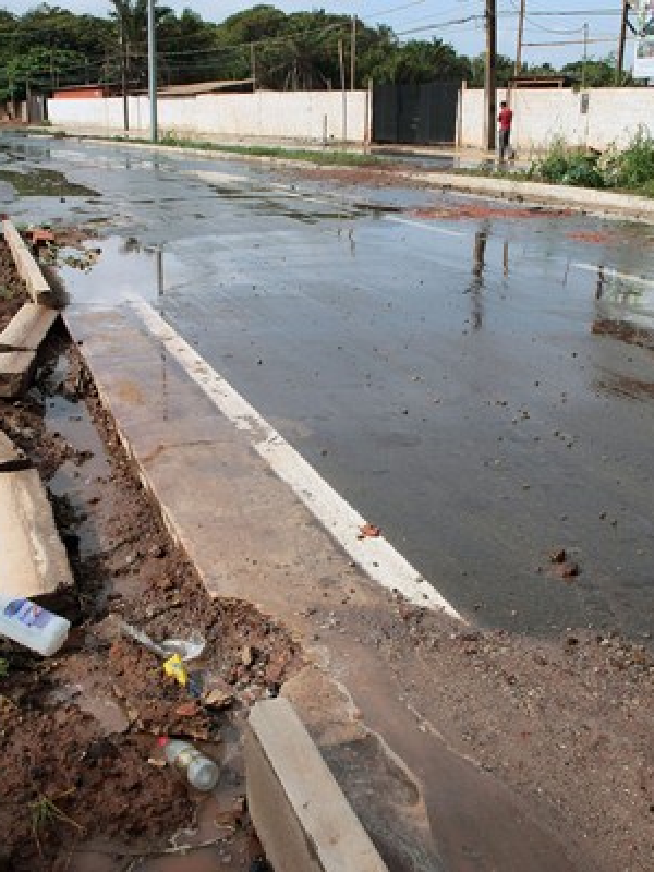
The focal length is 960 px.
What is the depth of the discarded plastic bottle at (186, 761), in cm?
281.1
